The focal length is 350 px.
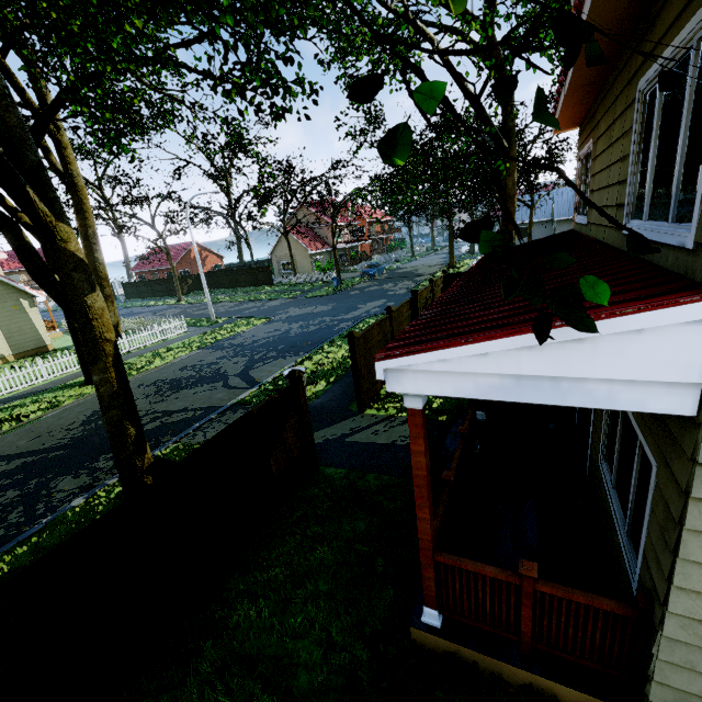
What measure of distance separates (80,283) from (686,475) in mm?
8387

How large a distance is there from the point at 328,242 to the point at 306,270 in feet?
19.2

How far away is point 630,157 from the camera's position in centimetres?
365

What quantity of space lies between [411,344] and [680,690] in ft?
10.9

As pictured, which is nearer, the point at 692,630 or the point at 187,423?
the point at 692,630

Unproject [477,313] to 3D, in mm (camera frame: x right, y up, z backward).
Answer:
(1174, 351, -3252)

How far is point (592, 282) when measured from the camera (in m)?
1.48

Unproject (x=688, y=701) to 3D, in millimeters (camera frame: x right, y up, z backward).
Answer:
(2571, -2672, -2676)

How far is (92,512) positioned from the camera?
707 cm

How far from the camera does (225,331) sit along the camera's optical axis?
71.6 ft

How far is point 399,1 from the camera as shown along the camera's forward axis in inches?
295

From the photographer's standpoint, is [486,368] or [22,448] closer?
[486,368]

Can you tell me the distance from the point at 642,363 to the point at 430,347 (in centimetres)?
126

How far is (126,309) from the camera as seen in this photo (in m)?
40.5

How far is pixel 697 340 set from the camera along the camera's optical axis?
1.95m

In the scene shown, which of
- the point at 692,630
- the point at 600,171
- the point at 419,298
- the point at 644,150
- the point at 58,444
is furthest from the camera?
the point at 419,298

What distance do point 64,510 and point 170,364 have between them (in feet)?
33.5

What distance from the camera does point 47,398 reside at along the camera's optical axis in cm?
1413

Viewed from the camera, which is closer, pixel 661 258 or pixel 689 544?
pixel 689 544

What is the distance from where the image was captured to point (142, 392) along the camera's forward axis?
44.8ft

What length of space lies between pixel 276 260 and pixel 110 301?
83.3ft

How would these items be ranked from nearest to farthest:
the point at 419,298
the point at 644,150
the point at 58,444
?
the point at 644,150, the point at 58,444, the point at 419,298

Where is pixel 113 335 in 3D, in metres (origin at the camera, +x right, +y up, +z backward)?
(-4.61, 0.31, -6.81)
